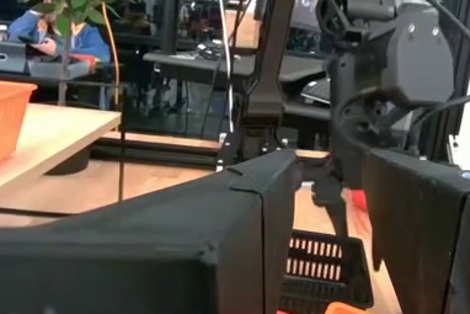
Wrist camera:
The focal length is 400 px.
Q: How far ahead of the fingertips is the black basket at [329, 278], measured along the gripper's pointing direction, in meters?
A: 0.202
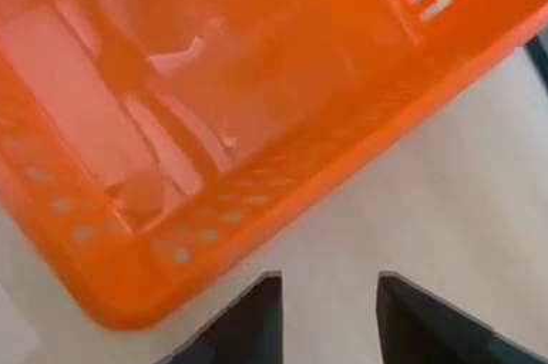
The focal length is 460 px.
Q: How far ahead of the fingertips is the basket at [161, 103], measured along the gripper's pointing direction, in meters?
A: 0.177
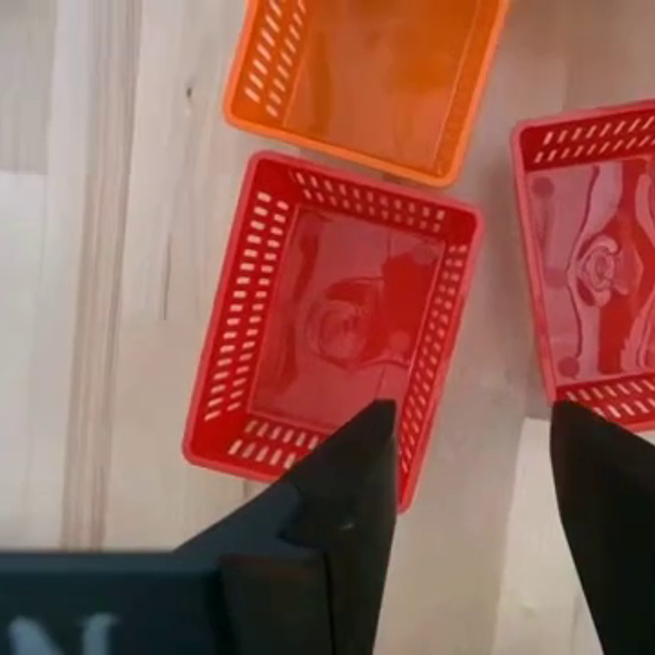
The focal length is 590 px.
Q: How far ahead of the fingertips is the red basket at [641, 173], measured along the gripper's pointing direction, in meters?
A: 0.241
